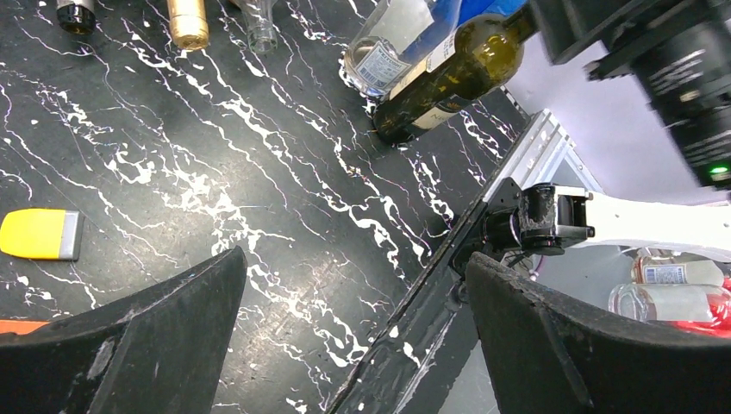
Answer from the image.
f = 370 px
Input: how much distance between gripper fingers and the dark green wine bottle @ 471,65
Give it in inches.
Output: 11.3 inches.
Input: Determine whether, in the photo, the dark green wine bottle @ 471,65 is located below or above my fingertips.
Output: Above.
